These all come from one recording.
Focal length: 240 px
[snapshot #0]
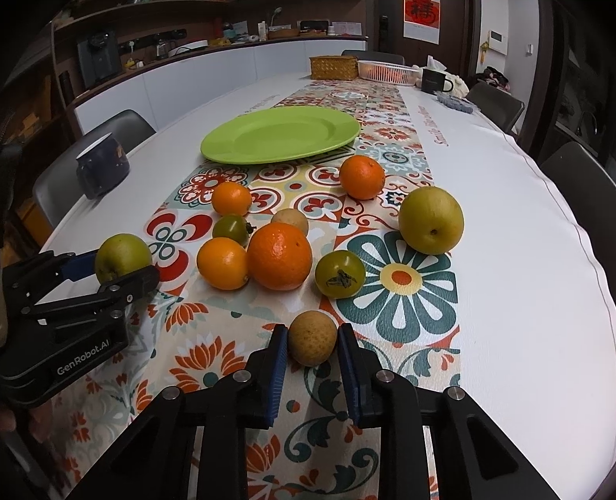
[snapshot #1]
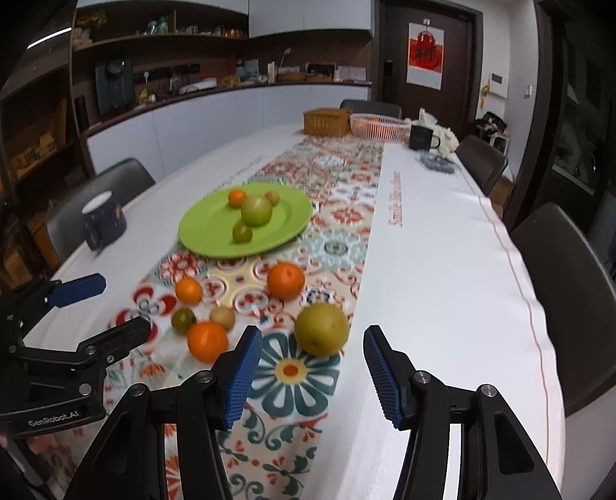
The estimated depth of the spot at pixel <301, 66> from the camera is 68.0 in.
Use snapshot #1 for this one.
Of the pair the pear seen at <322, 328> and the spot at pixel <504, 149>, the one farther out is the spot at pixel <504, 149>.
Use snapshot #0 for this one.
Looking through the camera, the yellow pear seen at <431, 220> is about 5.4 in away.
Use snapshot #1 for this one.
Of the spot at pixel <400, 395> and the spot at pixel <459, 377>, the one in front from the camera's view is the spot at pixel <400, 395>.
